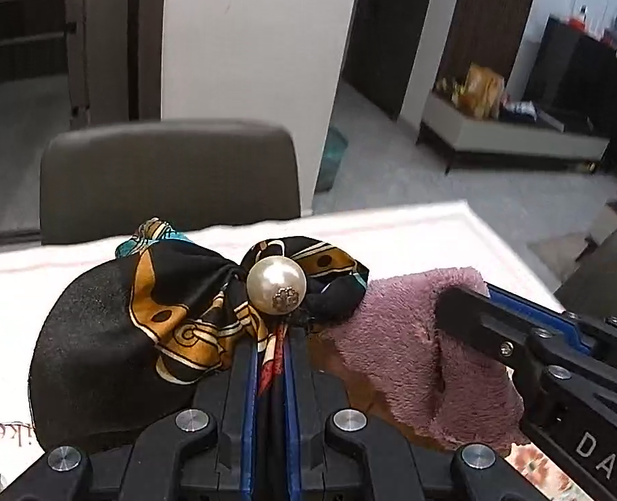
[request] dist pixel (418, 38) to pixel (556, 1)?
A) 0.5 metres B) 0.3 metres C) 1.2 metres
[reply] C
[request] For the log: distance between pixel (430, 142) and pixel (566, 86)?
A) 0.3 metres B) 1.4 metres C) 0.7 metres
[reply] B
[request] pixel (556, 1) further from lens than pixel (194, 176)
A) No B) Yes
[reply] B
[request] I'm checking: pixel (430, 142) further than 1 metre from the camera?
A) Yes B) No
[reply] A
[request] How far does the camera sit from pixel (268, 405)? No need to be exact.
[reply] 0.1 metres
